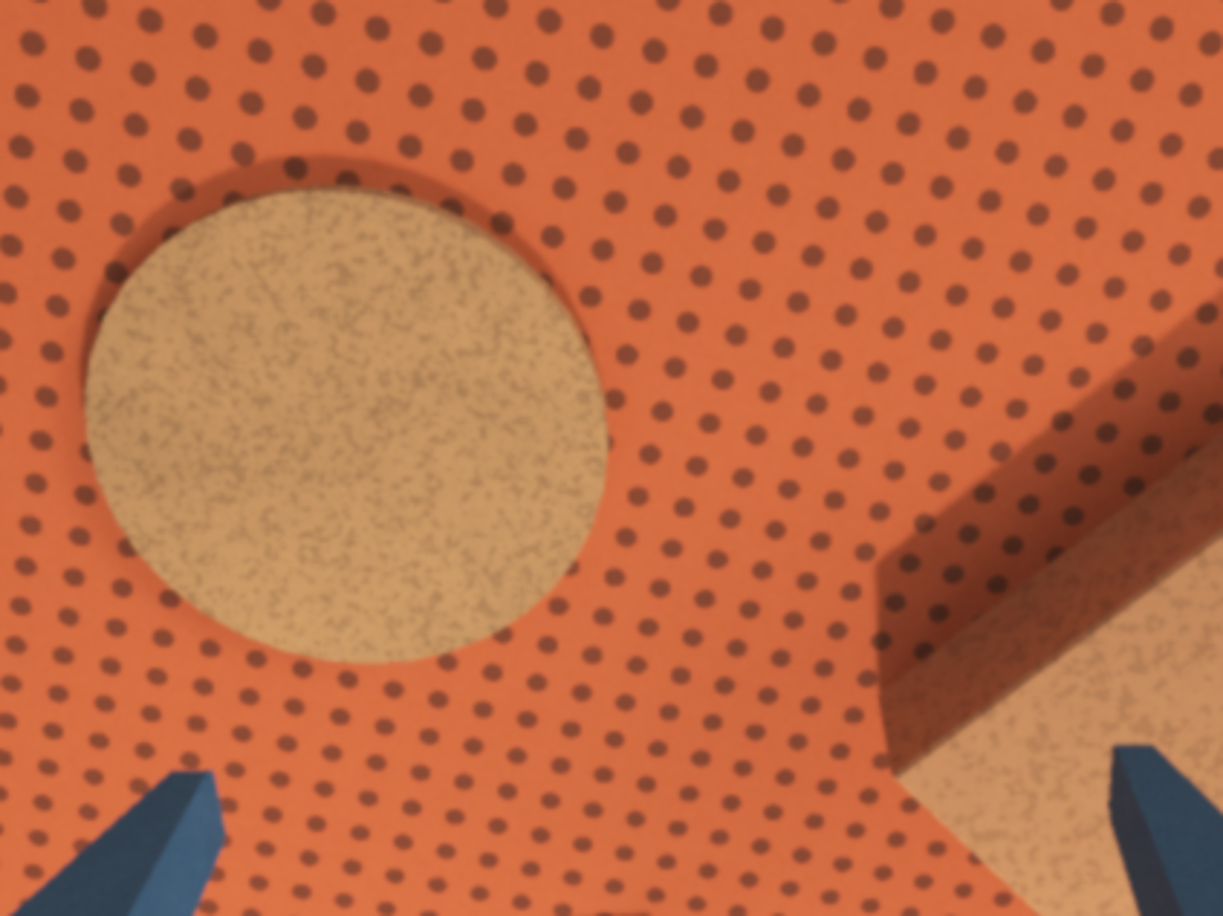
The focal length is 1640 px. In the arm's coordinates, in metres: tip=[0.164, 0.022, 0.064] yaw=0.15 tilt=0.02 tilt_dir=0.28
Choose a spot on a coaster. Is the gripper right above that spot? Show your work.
Coaster: pixel (348, 423)
Where the gripper would land: (684, 329)
Gap right in the picture ≈ -0.058 m
Gap up in the picture ≈ -0.014 m
Picture right, in the arm's axes = (cos(yaw), sin(yaw)) = (cos(0.15), sin(0.15)) = (0.989, 0.149)
Picture up, in the arm's axes = (-sin(yaw), cos(yaw)) = (-0.149, 0.989)
Move = gap right · picture right + gap up · picture up = -0.058 · (0.989, 0.149) + (-0.014) · (-0.149, 0.989) = (-0.055, -0.022) m
Target = tip + move = (0.164, 0.022) + (-0.055, -0.022) = (0.109, 0.000) m
Length of the move = √((-0.055)² + (-0.022)²) = 0.059 m
Lined up (within 0.02 m)? 0.059 ≥ 0.02, so no
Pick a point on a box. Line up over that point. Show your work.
Box: pixel (1212, 666)
Where the gripper would land: (684, 329)
Gap right in the picture ≈ 0.087 m
Gap up in the picture ≈ -0.054 m
Picture right, in the arm's axes = (cos(yaw), sin(yaw)) = (cos(0.15), sin(0.15)) = (0.989, 0.149)
Picture up, in the arm's axes = (-sin(yaw), cos(yaw)) = (-0.149, 0.989)
Move = gap right · picture right + gap up · picture up = 0.087 · (0.989, 0.149) + (-0.054) · (-0.149, 0.989) = (0.094, -0.040) m
Target = tip + move = (0.164, 0.022) + (0.094, -0.040) = (0.258, -0.018) m
Length of the move = √(0.094² + (-0.040)²) = 0.102 m
Lined up already (within 0.02 m)? 0.102 ≥ 0.02, so no
